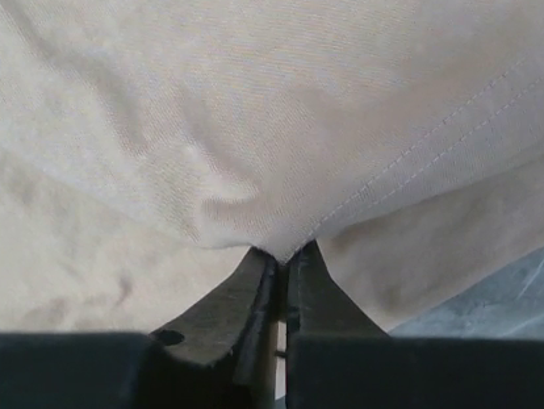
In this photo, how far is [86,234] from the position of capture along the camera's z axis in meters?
0.179

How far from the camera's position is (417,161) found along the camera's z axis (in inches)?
5.98

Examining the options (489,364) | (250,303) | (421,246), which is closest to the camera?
(489,364)

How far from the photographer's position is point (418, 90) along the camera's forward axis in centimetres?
14.7

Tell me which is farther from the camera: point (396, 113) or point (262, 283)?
point (396, 113)

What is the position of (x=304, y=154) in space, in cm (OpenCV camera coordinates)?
(1.0, -1.5, 15.7)

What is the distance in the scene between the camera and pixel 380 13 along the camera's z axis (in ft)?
0.462

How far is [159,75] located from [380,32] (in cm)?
6.6

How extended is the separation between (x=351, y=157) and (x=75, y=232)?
9.7 cm

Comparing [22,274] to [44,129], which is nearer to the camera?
[44,129]

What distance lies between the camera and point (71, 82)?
156 millimetres

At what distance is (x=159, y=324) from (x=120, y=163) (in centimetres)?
6.3

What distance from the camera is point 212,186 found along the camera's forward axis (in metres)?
0.162

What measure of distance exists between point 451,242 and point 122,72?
116mm

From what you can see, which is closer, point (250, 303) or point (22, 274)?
point (250, 303)

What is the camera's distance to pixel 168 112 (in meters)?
0.158

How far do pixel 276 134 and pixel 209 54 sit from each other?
31 millimetres

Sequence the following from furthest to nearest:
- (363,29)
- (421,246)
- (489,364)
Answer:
(421,246), (363,29), (489,364)

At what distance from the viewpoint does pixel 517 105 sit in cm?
14.3

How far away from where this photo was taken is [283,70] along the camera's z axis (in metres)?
0.150

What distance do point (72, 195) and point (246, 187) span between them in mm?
59

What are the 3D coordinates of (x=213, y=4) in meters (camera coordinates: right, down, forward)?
(-0.017, -0.057, 0.146)

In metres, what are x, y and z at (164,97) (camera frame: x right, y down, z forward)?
(-0.032, -0.032, 0.157)
